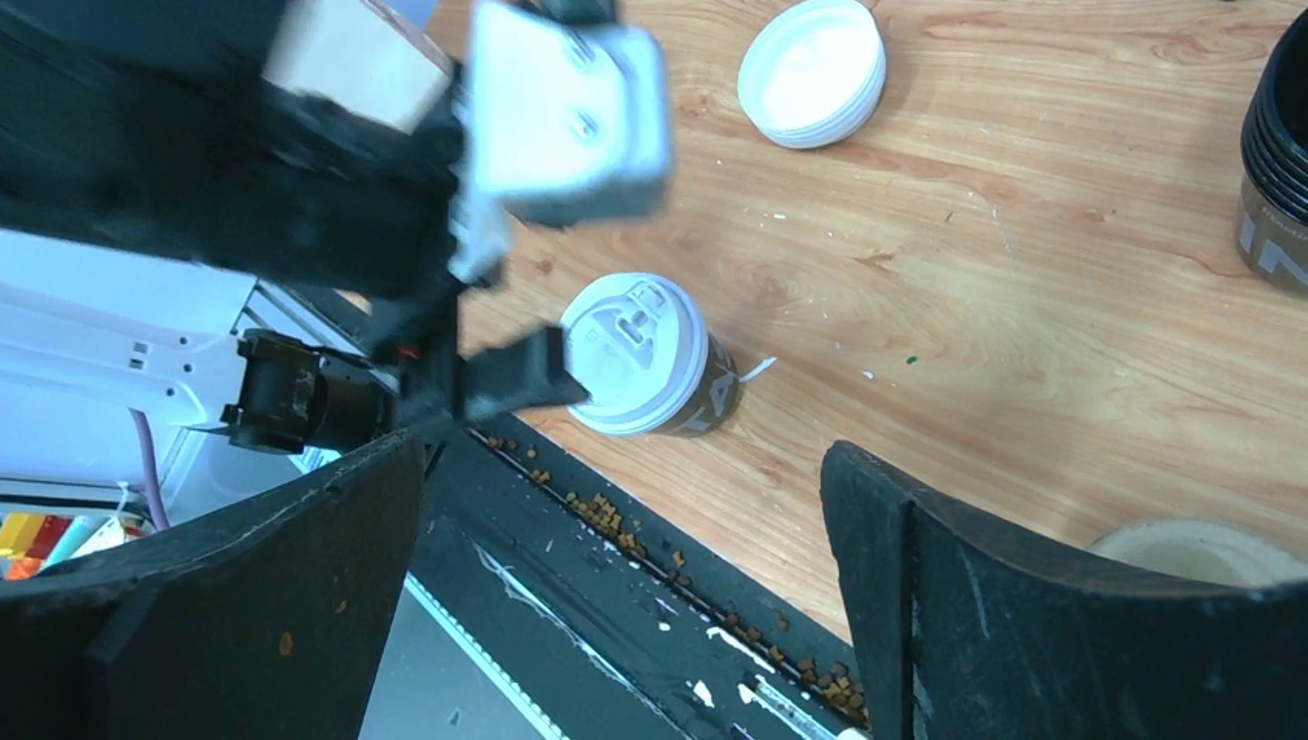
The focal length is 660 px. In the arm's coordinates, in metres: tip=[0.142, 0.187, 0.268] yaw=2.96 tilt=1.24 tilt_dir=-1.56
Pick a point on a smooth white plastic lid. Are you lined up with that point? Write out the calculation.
Smooth white plastic lid: at (633, 319)
Spot straight below the gripper: (872, 523)
Error right in the image ≈ -0.090 m
Error up in the image ≈ 0.101 m
Image right, in the arm's axes = (cos(yaw), sin(yaw)) = (cos(2.96), sin(2.96)) = (-0.984, 0.181)
Image up, in the arm's axes = (-sin(yaw), cos(yaw)) = (-0.181, -0.984)
Move = error right · image right + error up · image up = -0.090 · (-0.984, 0.181) + 0.101 · (-0.181, -0.984) = (0.070, -0.116) m
Goal = tip + move = (0.142, 0.187) + (0.070, -0.116) = (0.212, 0.071) m
Distance to move = √(0.070² + (-0.116)²) = 0.135 m
Lined up (within 0.02 m)? 0.135 ≥ 0.02, so no
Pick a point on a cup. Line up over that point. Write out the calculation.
Cup: at (1273, 137)
Spot straight below the gripper: (872, 523)
Error right in the image ≈ 0.169 m
Error up in the image ≈ 0.113 m
Image right, in the arm's axes = (cos(yaw), sin(yaw)) = (cos(2.96), sin(2.96)) = (-0.984, 0.181)
Image up, in the arm's axes = (-sin(yaw), cos(yaw)) = (-0.181, -0.984)
Move = error right · image right + error up · image up = 0.169 · (-0.984, 0.181) + 0.113 · (-0.181, -0.984) = (-0.187, -0.081) m
Goal = tip + move = (0.142, 0.187) + (-0.187, -0.081) = (-0.045, 0.106) m
Distance to move = √((-0.187)² + (-0.081)²) = 0.204 m
Lined up already (within 0.02 m)? 0.204 ≥ 0.02, so no
